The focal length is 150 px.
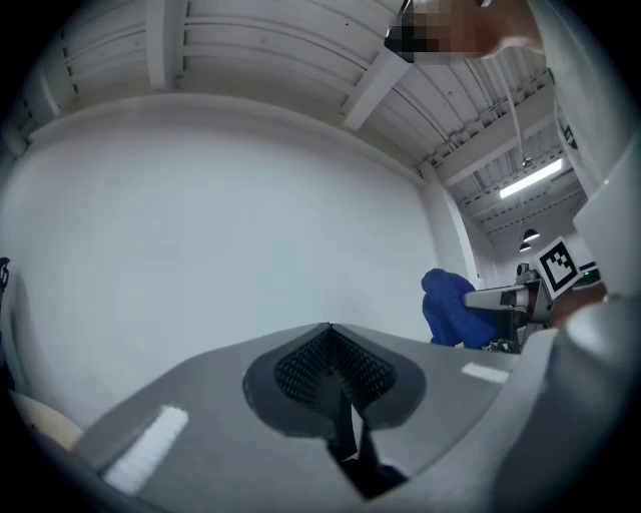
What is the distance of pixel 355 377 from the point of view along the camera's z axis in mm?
78

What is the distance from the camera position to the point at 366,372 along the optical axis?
70 millimetres

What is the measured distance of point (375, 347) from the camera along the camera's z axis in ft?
0.235

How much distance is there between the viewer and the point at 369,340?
0.261ft

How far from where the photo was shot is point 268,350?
68mm

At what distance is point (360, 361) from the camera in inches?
2.94

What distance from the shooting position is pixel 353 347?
80 mm

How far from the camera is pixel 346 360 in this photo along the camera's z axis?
8.6cm

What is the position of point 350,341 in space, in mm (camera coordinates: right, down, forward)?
(17, 53, 83)

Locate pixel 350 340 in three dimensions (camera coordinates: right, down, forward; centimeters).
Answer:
(1.7, 5.2, 8.3)

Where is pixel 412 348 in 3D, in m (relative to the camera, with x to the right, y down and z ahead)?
(0.048, 0.051, 0.066)

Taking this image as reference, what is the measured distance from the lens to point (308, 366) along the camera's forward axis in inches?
3.22
